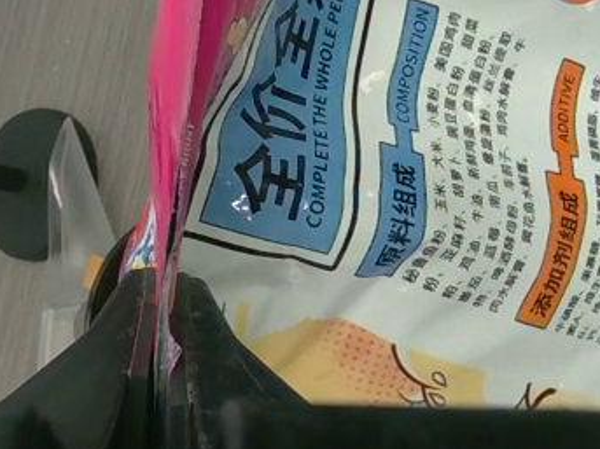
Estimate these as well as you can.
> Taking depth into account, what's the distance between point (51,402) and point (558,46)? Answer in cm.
15.5 centimetres
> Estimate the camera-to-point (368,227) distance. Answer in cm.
16.2 centimetres
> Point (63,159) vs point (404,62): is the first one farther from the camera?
yep
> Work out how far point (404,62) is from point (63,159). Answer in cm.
35.2 centimetres
